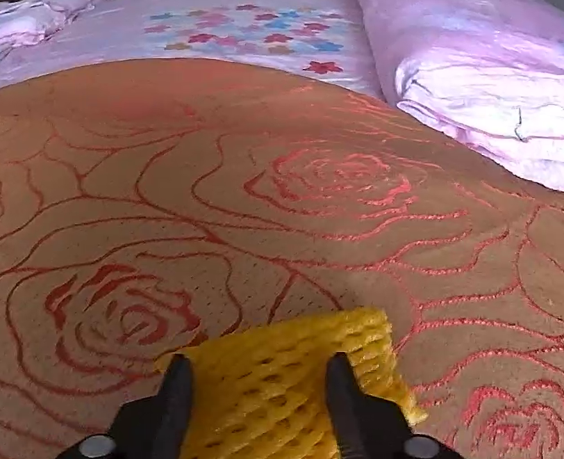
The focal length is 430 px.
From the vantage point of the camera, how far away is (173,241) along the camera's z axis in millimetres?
171

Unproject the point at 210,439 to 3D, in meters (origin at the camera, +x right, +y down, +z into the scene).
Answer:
(-0.018, 0.055, 0.102)

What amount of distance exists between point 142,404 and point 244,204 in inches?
4.57

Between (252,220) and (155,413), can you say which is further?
(252,220)

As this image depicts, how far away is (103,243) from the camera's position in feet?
0.551

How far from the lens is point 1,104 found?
0.900ft

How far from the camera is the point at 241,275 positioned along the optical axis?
0.528 ft

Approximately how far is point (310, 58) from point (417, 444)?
2.242 ft

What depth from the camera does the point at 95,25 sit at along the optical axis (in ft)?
2.781

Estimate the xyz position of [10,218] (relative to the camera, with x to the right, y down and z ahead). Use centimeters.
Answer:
(-12.9, -0.8, 17.6)

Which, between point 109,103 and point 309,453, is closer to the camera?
point 309,453

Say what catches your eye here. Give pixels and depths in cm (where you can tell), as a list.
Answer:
- yellow foam fruit net (264, 405)
- pink bed (264, 8): 89.9 cm

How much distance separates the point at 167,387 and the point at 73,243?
0.327 ft

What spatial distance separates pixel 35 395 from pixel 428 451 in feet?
0.395

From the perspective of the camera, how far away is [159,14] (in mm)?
886

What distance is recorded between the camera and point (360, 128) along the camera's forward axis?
260 mm

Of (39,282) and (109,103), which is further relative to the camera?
(109,103)

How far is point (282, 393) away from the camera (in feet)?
0.369
